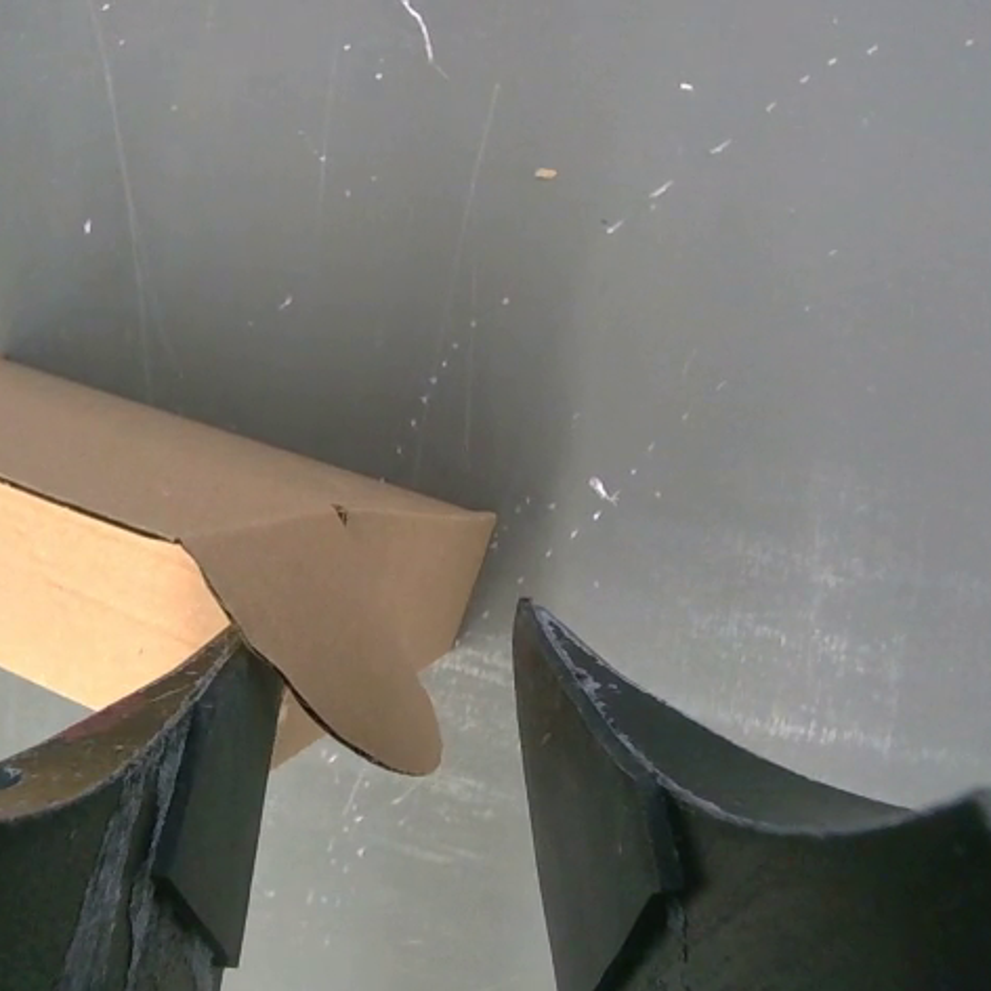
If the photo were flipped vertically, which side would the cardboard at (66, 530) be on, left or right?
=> left
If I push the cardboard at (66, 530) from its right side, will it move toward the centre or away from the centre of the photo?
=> away from the centre
